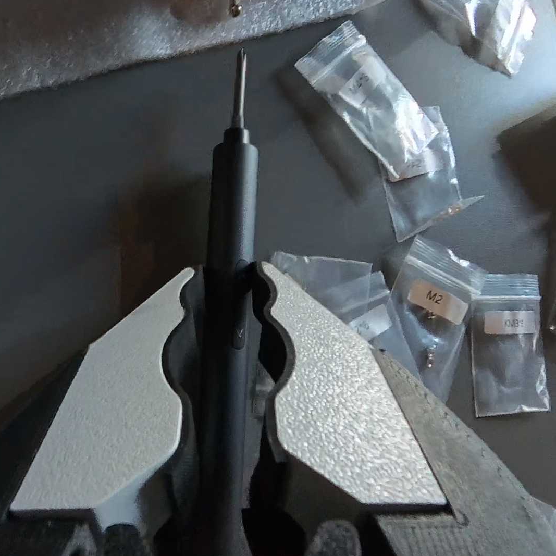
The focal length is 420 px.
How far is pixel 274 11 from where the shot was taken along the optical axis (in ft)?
0.590

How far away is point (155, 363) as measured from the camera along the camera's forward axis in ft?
0.288

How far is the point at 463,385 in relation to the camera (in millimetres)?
192

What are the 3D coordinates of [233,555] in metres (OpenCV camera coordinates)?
(-0.015, 0.086, 0.123)

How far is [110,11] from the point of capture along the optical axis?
0.153 m

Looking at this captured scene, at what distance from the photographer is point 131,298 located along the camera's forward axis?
0.144 m

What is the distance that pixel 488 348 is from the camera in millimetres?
199

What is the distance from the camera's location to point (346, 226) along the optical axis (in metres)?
0.182

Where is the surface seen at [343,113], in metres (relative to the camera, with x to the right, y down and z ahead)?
(0.025, -0.067, 0.183)

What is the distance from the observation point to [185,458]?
0.231 feet

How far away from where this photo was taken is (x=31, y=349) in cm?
12.9
